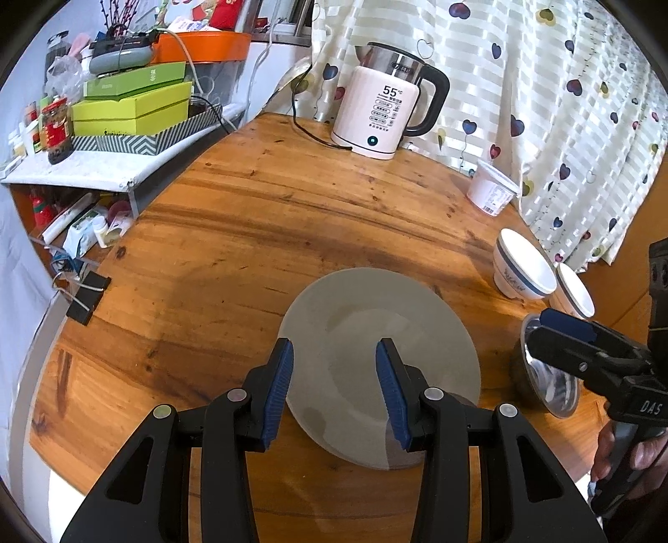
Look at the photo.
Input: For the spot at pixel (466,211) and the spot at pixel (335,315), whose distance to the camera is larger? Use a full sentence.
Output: Of the spot at pixel (466,211) and the spot at pixel (335,315), the camera is farther from the spot at pixel (466,211).
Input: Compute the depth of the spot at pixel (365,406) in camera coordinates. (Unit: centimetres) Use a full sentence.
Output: The z-distance from the camera to the spot at pixel (365,406) is 13.9 cm.
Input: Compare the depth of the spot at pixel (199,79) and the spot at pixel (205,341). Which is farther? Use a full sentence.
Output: In this photo, of the spot at pixel (199,79) and the spot at pixel (205,341), the more distant one is the spot at pixel (199,79).
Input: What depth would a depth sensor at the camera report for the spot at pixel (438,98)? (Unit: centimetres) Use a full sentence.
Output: Looking through the camera, the spot at pixel (438,98) is about 41.4 cm away.
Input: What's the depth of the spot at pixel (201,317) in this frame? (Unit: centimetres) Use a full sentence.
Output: The spot at pixel (201,317) lies at roughly 17.5 cm from the camera.
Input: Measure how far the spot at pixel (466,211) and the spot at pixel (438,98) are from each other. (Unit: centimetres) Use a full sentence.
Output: The spot at pixel (466,211) and the spot at pixel (438,98) sit about 26.0 cm from each other.
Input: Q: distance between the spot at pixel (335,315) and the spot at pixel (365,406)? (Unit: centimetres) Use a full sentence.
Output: The spot at pixel (365,406) lies at a distance from the spot at pixel (335,315) of about 6.6 cm.
